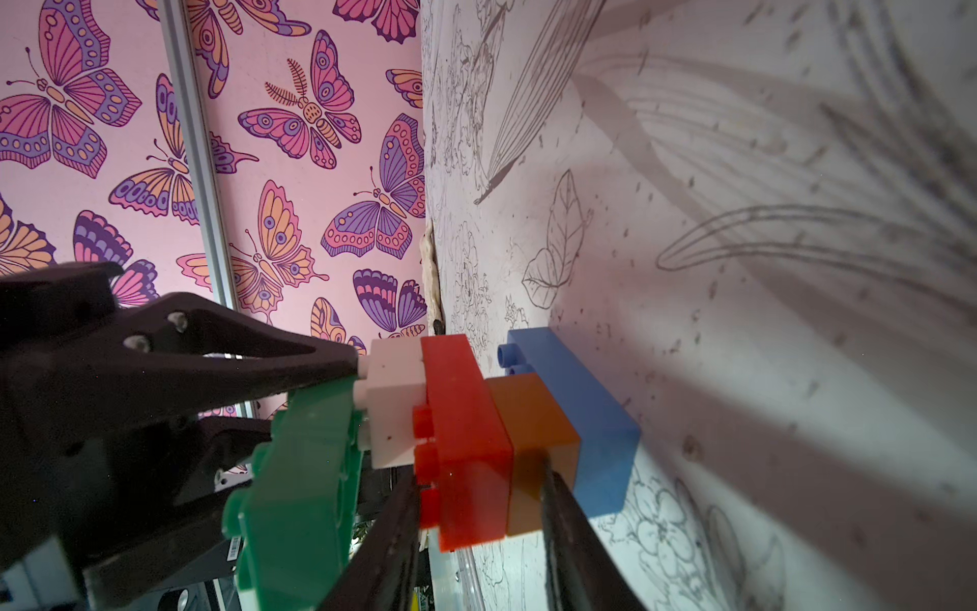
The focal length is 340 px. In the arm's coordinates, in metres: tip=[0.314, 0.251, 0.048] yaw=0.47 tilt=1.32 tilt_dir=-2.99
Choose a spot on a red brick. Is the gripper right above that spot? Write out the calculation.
Red brick: at (465, 423)
Going straight down, the gripper lands at: (482, 495)
Error right in the picture: about -0.006 m
Error up in the picture: about 0.017 m
Picture right, in the arm's axes = (cos(yaw), sin(yaw)) = (cos(0.47), sin(0.47)) = (0.892, 0.453)
Picture up, in the arm's axes = (-sin(yaw), cos(yaw)) = (-0.453, 0.892)
Move = error right * picture right + error up * picture up = -0.006 * (0.892, 0.453) + 0.017 * (-0.453, 0.892) = (-0.013, 0.012) m
New position = tip + move = (0.314, 0.251) + (-0.013, 0.012) = (0.301, 0.263) m
Length of the move = sqrt((-0.013)^2 + 0.012^2) = 0.018 m
Lined up (within 0.02 m)? 0.018 < 0.02, so yes
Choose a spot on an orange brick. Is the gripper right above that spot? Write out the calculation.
Orange brick: at (533, 418)
Going straight down, the gripper lands at: (482, 495)
Error right in the picture: about -0.004 m
Error up in the picture: about 0.017 m
Picture right, in the arm's axes = (cos(yaw), sin(yaw)) = (cos(0.47), sin(0.47)) = (0.892, 0.453)
Picture up, in the arm's axes = (-sin(yaw), cos(yaw)) = (-0.453, 0.892)
Move = error right * picture right + error up * picture up = -0.004 * (0.892, 0.453) + 0.017 * (-0.453, 0.892) = (-0.011, 0.013) m
New position = tip + move = (0.314, 0.251) + (-0.011, 0.013) = (0.303, 0.264) m
Length of the move = sqrt((-0.011)^2 + 0.013^2) = 0.017 m
Lined up (within 0.02 m)? 0.017 < 0.02, so yes
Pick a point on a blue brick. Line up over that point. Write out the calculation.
Blue brick: at (575, 396)
Going straight down, the gripper lands at: (482, 495)
Error right in the picture: about -0.010 m (measured in the arm's xy plane; from this camera angle, the point appears right of the landing spot)
Error up in the picture: about 0.018 m
Picture right, in the arm's axes = (cos(yaw), sin(yaw)) = (cos(0.47), sin(0.47)) = (0.892, 0.453)
Picture up, in the arm's axes = (-sin(yaw), cos(yaw)) = (-0.453, 0.892)
Move = error right * picture right + error up * picture up = -0.010 * (0.892, 0.453) + 0.018 * (-0.453, 0.892) = (-0.017, 0.012) m
New position = tip + move = (0.314, 0.251) + (-0.017, 0.012) = (0.297, 0.263) m
Length of the move = sqrt((-0.017)^2 + 0.012^2) = 0.021 m
Lined up to begin with (within 0.02 m)? 0.021 >= 0.02, so no
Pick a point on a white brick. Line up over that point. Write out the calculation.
White brick: at (394, 403)
Going straight down, the gripper lands at: (482, 495)
Error right in the picture: about -0.026 m
Error up in the picture: about 0.015 m
Picture right, in the arm's axes = (cos(yaw), sin(yaw)) = (cos(0.47), sin(0.47)) = (0.892, 0.453)
Picture up, in the arm's axes = (-sin(yaw), cos(yaw)) = (-0.453, 0.892)
Move = error right * picture right + error up * picture up = -0.026 * (0.892, 0.453) + 0.015 * (-0.453, 0.892) = (-0.030, 0.002) m
New position = tip + move = (0.314, 0.251) + (-0.030, 0.002) = (0.284, 0.253) m
Length of the move = sqrt((-0.030)^2 + 0.002^2) = 0.030 m
Lined up to begin with (within 0.02 m)? 0.030 >= 0.02, so no
